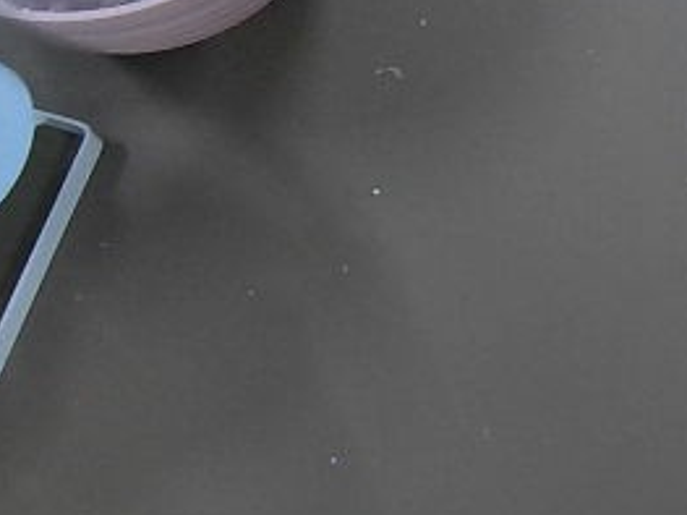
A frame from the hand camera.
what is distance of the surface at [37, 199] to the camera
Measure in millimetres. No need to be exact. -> Approximately 540 millimetres.
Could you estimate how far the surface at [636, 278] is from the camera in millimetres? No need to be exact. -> Approximately 479 millimetres.
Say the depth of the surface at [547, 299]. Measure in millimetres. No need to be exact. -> Approximately 484 millimetres.
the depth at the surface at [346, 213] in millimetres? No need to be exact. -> Approximately 512 millimetres.
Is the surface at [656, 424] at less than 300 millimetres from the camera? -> No.
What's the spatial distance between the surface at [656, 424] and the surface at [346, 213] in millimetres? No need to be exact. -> Approximately 154 millimetres.
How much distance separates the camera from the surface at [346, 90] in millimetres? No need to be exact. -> Approximately 529 millimetres.
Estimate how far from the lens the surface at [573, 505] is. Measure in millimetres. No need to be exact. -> Approximately 459 millimetres.
